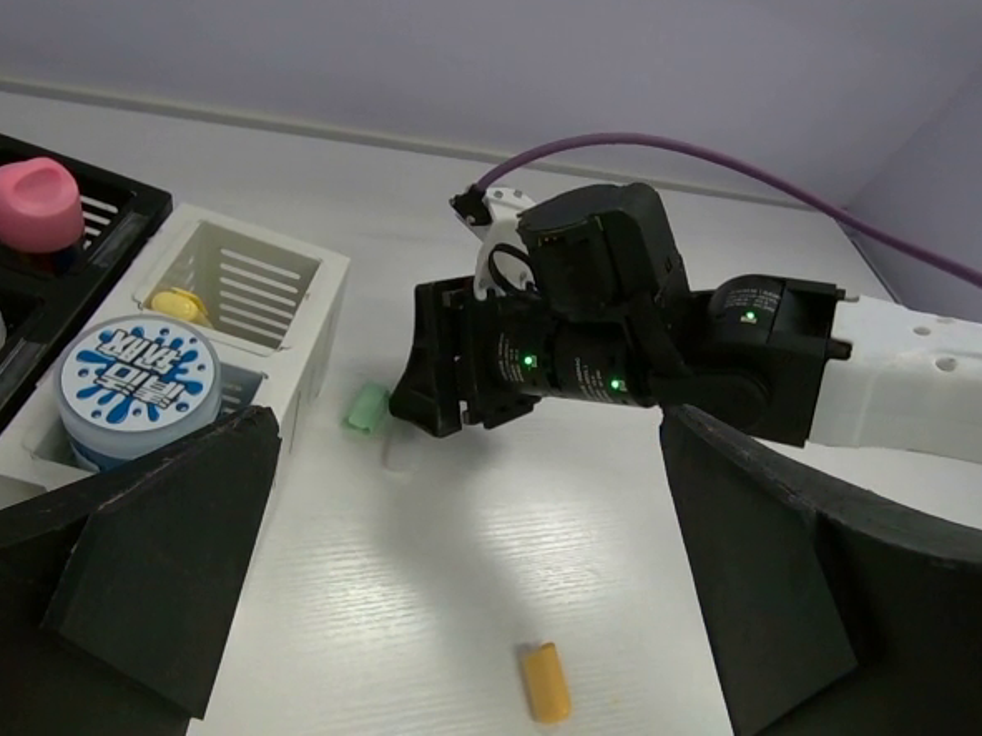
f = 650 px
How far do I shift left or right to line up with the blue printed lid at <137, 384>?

14.4 cm to the left, roughly.

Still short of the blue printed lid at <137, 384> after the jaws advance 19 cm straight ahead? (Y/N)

N

